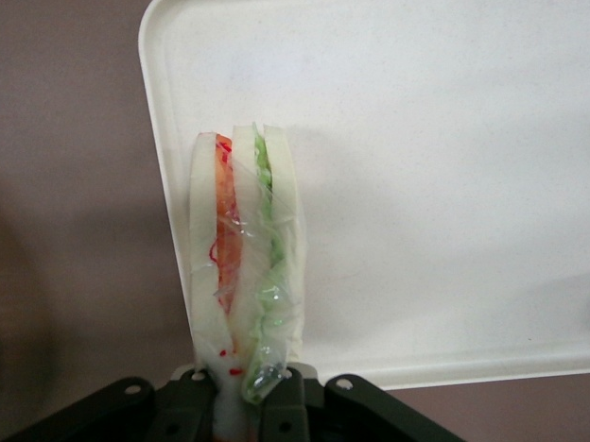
Q: checking depth order, the point at (520, 37) or the point at (288, 394) nearer the camera? Answer in a sentence.
A: That would be the point at (288, 394).
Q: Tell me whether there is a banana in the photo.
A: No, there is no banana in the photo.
Q: Any idea how far the tray seen at (444, 182) is from the point at (571, 315)? Measure in mm. No need to be exact. Tell me briefly.
A: ~139 mm
Q: What's the range from the camera to the point at (278, 405)? Measure in mm. No need to be exact. Answer in a sentence.
A: It's 95 mm away.
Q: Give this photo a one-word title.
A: Sandwich
Q: How far is the point at (571, 315) from where the picture was taken? Measure in mm. No need to be exact. Tell me briefly.
A: About 259 mm from the camera.
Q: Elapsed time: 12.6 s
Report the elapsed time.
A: The elapsed time is 12.6 s.
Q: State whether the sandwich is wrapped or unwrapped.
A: Wrapped in clear plastic
